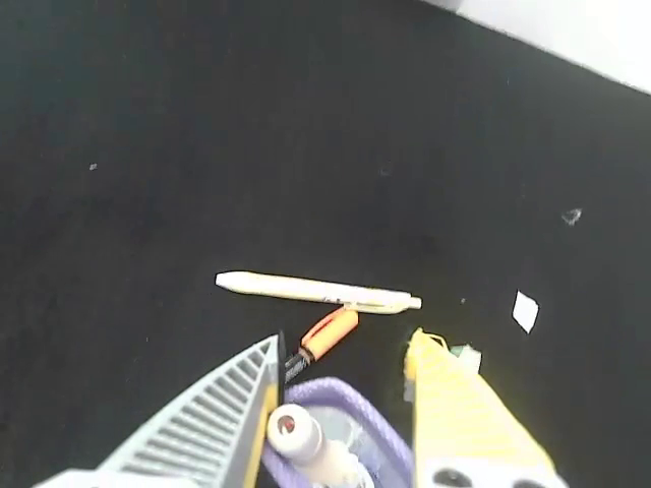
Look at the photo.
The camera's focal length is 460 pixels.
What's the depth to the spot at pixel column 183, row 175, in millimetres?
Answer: around 289 millimetres
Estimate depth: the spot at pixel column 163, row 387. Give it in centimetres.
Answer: around 27 centimetres
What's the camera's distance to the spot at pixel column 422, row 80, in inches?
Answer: around 15 inches
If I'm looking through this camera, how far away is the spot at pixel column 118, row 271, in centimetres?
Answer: around 27 centimetres
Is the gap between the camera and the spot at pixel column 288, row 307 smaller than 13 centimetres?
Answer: nope
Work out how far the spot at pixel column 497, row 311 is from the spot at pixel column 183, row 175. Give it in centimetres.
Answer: around 26 centimetres
